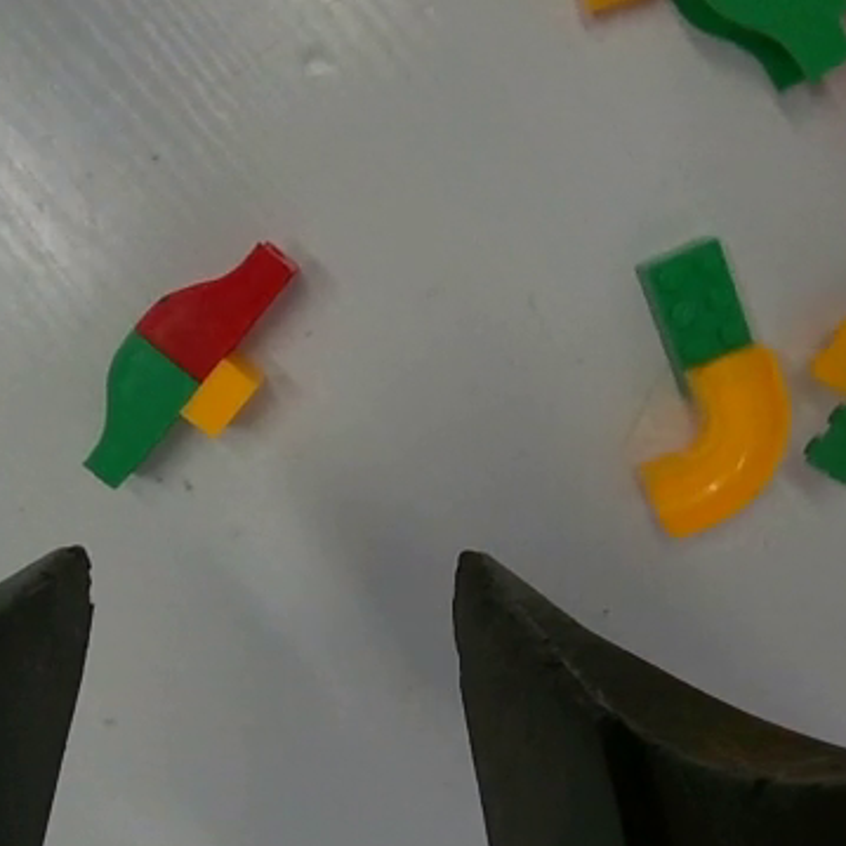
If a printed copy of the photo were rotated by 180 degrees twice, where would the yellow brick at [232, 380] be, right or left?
left

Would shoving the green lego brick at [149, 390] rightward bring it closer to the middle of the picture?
yes

